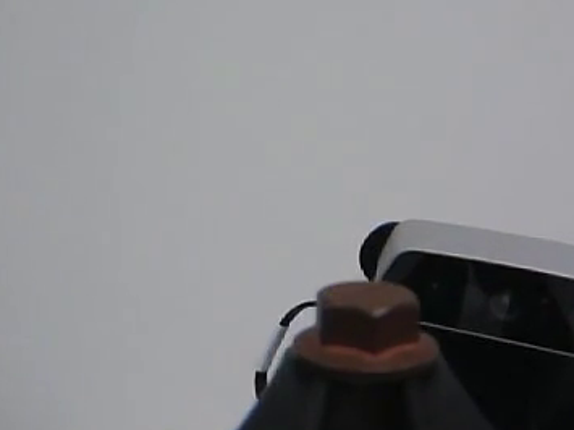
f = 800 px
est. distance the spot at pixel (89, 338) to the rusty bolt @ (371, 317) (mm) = 626
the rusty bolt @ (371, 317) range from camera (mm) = 104
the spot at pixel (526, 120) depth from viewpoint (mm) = 538
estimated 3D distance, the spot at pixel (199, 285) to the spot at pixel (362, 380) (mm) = 558
